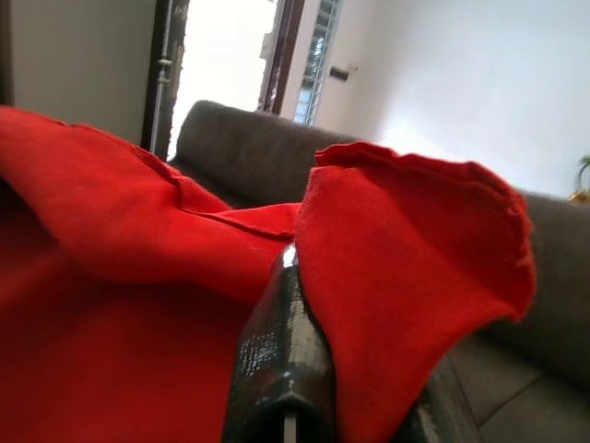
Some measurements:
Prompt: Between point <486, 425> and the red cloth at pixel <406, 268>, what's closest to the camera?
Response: the red cloth at pixel <406, 268>

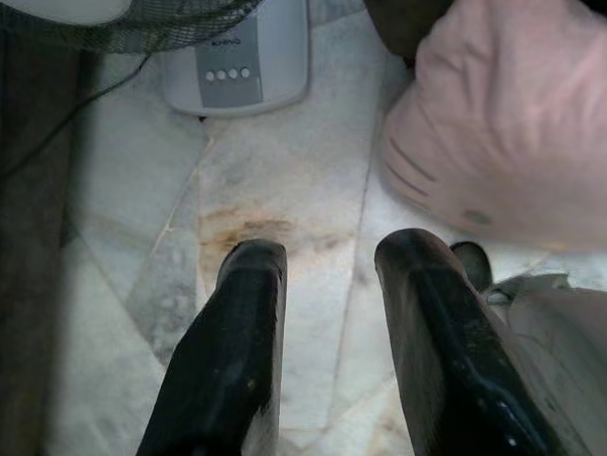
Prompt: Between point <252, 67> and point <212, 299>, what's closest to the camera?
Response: point <212, 299>

